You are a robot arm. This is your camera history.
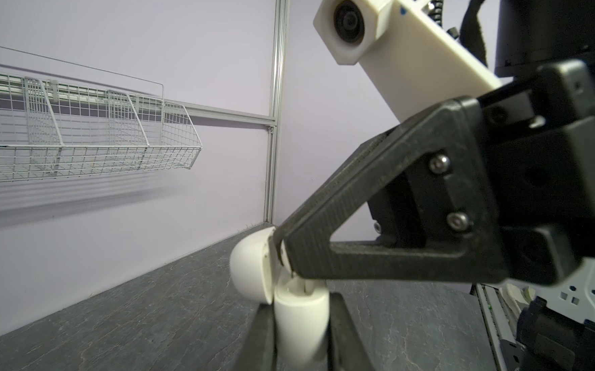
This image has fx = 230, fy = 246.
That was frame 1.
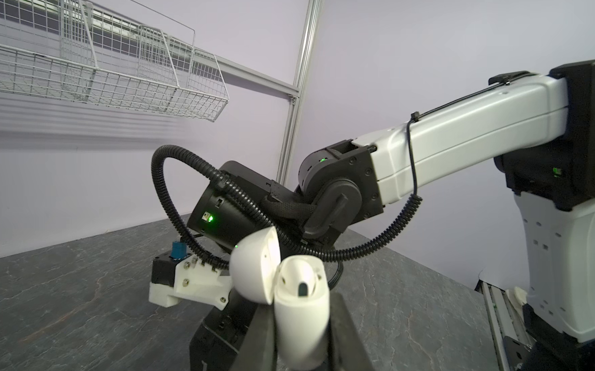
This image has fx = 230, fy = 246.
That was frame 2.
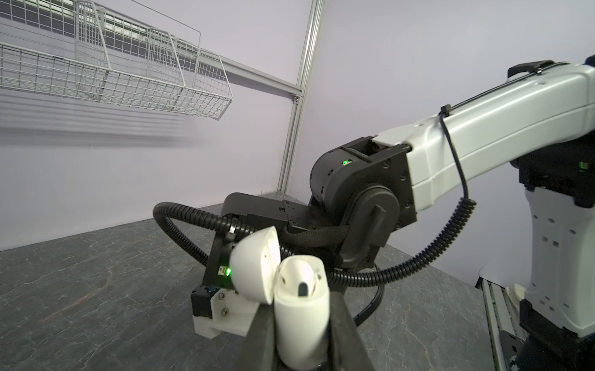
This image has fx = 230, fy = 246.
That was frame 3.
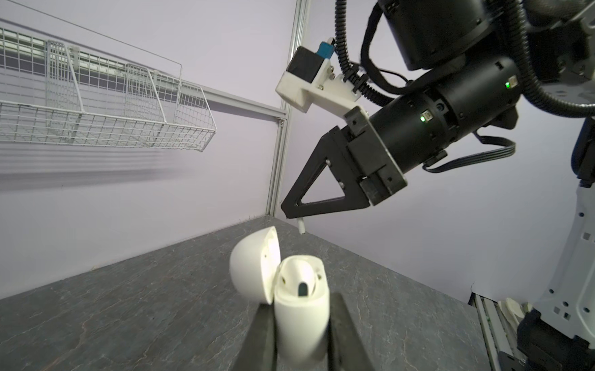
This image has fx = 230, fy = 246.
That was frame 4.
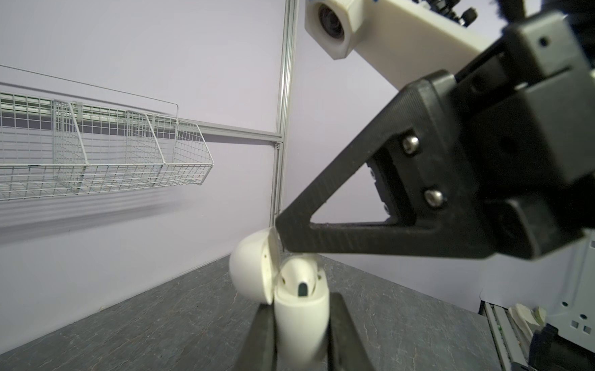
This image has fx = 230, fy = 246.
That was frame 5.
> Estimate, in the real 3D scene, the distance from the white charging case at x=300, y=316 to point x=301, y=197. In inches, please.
1.7 inches.
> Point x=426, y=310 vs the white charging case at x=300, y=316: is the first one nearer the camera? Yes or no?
No.
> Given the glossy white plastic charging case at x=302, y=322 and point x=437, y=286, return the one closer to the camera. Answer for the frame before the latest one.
The glossy white plastic charging case at x=302, y=322.
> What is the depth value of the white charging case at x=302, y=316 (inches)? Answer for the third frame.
3.0 inches.
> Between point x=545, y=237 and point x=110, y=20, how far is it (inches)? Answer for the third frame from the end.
28.7 inches.
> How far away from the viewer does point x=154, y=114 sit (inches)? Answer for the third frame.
21.1 inches.
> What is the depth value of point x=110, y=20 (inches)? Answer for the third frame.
15.5 inches.
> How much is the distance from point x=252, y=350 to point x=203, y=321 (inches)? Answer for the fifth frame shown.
19.6 inches.
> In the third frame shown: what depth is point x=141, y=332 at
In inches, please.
12.2 inches.
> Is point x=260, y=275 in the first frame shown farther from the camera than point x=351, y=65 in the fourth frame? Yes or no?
No.
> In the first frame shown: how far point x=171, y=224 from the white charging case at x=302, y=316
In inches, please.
26.0 inches.
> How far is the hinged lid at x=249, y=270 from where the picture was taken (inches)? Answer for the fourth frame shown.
3.3 inches.
